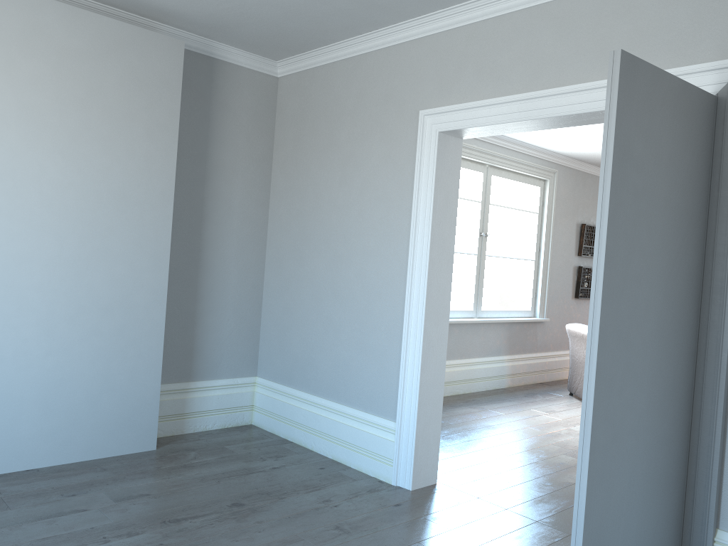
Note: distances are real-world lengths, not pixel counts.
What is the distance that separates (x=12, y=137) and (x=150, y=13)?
3.89 feet

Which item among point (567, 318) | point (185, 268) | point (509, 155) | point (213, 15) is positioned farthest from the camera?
point (567, 318)

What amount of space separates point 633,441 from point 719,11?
1755 mm

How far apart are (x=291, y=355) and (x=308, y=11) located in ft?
7.56

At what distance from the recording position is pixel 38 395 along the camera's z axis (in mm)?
3527

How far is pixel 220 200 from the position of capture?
4.54m

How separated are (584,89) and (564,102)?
11cm

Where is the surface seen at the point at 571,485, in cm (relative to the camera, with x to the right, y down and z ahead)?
(129, 135, 392)

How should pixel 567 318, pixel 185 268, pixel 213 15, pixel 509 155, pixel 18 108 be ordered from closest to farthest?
1. pixel 18 108
2. pixel 213 15
3. pixel 185 268
4. pixel 509 155
5. pixel 567 318

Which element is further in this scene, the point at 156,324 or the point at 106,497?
the point at 156,324

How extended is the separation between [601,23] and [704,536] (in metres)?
2.25

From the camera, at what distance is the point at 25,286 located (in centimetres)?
345

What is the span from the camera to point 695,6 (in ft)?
8.61

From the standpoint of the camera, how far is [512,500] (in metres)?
3.59

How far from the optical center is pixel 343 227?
4.19 meters

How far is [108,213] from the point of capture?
3.73 metres

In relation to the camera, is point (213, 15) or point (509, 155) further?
point (509, 155)

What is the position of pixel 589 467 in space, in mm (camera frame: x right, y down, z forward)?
(758, 666, 2116)

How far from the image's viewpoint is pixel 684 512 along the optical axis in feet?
8.37

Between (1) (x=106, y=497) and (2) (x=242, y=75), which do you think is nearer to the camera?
(1) (x=106, y=497)

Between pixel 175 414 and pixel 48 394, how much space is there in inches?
38.7

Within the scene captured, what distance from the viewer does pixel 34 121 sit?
3.43m

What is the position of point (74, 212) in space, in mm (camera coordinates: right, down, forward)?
(-1654, -324, 3600)
